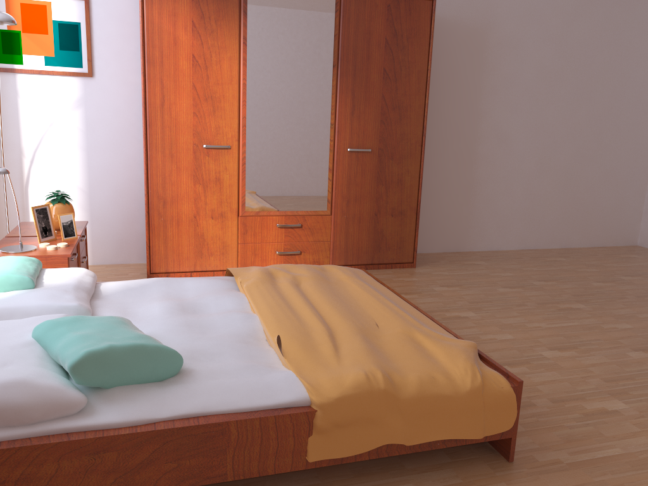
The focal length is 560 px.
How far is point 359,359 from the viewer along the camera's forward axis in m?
1.82

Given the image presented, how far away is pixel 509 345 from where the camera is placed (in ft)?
9.56

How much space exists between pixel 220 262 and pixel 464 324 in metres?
1.73

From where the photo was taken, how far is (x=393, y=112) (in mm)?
4080

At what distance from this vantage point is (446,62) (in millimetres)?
4618

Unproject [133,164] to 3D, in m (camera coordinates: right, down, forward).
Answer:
(-1.38, -0.57, 4.06)

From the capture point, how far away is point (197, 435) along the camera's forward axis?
5.00 ft

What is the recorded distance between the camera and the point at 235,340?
2.02 m

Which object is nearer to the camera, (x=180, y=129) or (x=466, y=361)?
(x=466, y=361)

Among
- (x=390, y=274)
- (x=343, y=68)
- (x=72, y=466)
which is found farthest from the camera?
(x=390, y=274)

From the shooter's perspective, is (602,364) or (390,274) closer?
(602,364)

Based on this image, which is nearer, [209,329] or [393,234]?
[209,329]

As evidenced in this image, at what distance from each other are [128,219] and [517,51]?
348 cm

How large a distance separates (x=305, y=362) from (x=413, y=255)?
2.69 m

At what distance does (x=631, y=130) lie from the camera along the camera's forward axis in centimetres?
533

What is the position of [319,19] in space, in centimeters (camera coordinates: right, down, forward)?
(-3, -150, 377)

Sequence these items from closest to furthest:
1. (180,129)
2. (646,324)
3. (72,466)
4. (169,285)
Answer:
(72,466) → (169,285) → (646,324) → (180,129)

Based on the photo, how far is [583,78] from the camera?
505 cm

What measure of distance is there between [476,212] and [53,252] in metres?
3.53

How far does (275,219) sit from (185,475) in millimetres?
2583

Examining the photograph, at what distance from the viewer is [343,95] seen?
12.9ft

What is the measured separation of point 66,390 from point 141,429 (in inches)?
9.0

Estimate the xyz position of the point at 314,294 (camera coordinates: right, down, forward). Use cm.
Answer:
(-4, 23, 251)
